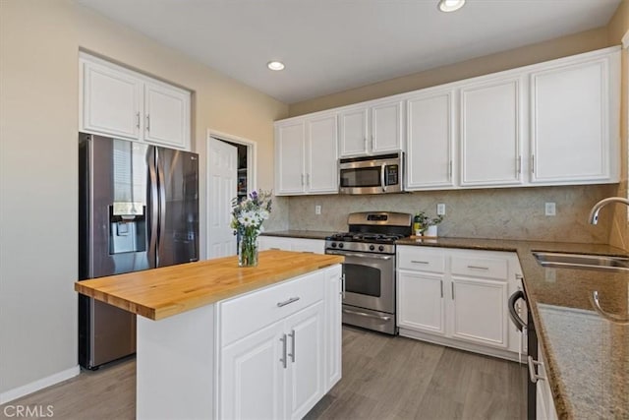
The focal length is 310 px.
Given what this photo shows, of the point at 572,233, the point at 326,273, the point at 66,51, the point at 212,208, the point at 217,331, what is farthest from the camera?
the point at 212,208

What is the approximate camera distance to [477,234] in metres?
3.12

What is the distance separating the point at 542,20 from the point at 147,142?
3.52m

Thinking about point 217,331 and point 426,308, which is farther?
point 426,308

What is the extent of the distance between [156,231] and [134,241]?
0.20 m

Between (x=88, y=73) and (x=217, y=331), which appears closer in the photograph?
(x=217, y=331)

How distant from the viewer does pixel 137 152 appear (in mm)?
2580

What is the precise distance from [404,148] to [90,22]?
2.93 meters

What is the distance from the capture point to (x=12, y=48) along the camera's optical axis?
200cm

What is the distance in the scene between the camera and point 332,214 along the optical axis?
4.14m

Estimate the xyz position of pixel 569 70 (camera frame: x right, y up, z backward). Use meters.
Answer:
(2.04, 1.11, -2.46)

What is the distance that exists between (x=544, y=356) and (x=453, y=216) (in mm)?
2799

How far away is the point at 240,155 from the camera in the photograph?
172 inches

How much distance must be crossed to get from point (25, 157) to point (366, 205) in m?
3.16

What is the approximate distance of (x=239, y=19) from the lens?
2494mm

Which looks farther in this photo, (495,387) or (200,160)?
(200,160)

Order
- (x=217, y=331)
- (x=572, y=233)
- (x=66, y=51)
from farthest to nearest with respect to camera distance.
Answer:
1. (x=572, y=233)
2. (x=66, y=51)
3. (x=217, y=331)

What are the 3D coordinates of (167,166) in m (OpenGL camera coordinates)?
(-1.33, 0.39, -2.78)

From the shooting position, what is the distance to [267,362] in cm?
142

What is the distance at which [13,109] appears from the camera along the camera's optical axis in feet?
6.56

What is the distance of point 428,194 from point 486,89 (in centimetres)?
115

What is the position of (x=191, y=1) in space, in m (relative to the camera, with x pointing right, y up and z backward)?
(-0.91, 1.54, -2.28)

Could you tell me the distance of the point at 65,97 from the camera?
7.39 feet
